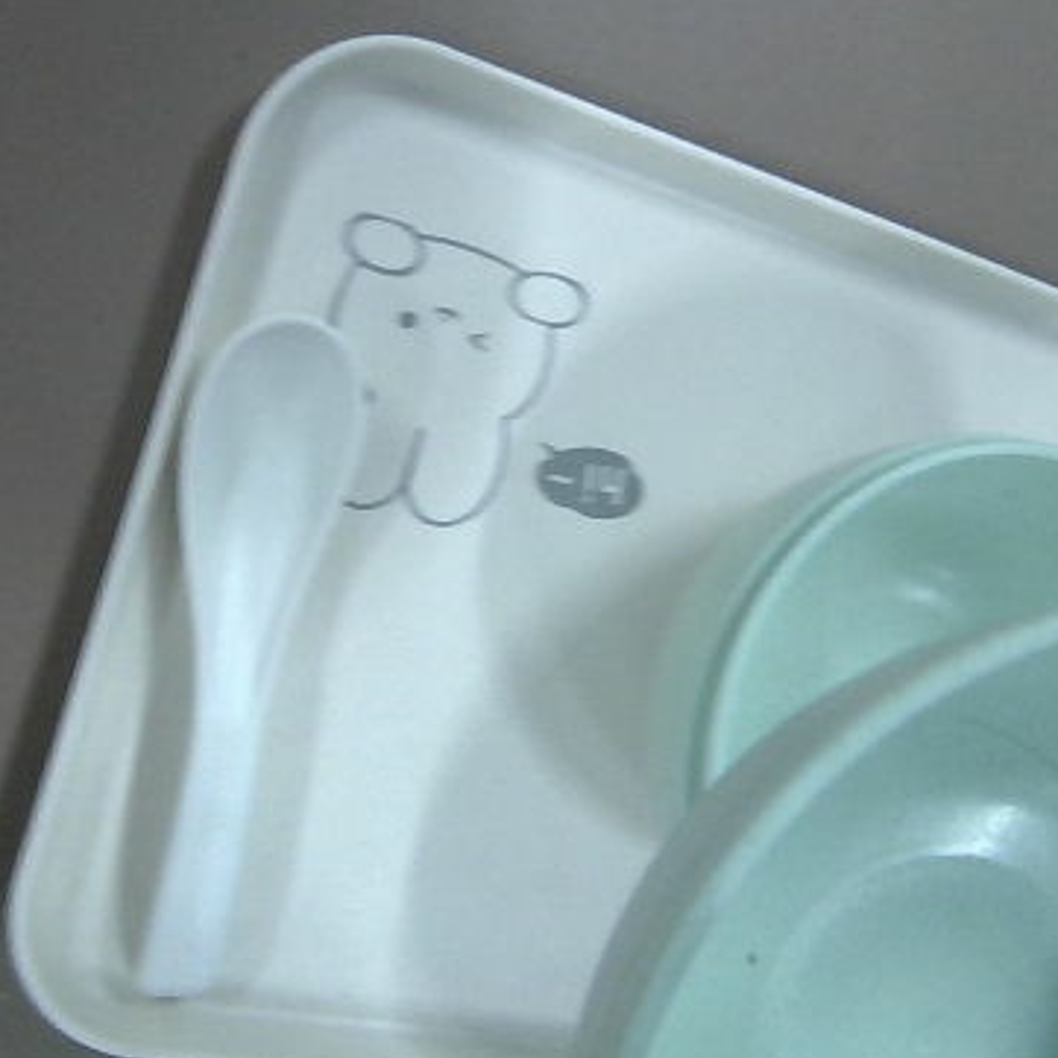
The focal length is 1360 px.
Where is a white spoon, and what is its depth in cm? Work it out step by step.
Position in the image: (274, 414)
Opposite edges: (177, 996), (291, 316)
Apparent size = √((291 - 177)² + (996 - 316)²) = 689 px
Real size ≈ 14.6 cm
Distance from the camera = focal length · real size / apparent size = 1360 · 14.6 / 689 = 28.8 cm
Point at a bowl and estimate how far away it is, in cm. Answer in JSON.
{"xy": [1050, 883], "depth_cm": 19.7}
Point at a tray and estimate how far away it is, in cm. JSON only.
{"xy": [619, 332], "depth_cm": 32.3}
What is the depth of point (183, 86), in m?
0.28
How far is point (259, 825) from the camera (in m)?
0.30
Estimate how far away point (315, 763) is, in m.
0.31
